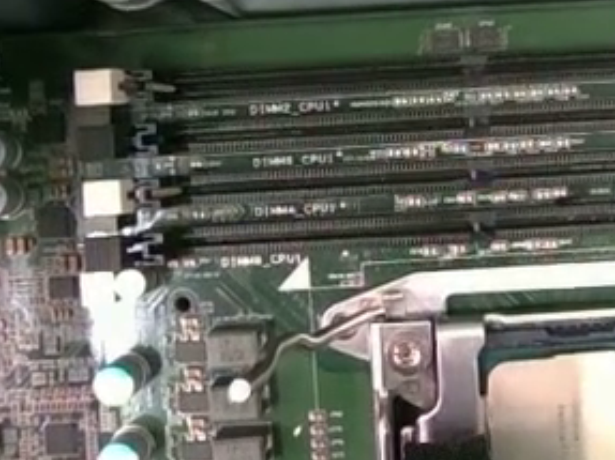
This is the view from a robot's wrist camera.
In three-dimensional space, how far apart are the spot at column 99, row 193 and the spot at column 35, row 215? Answer in centimetres. Just the number.

2.7

Please tell me the depth of the spot at column 438, row 309 as seen from the camera. Answer in centimetres. Just the number.

16.9

What's the camera's distance to the spot at column 52, row 9? Answer in centimetres. Just the number.

15.9

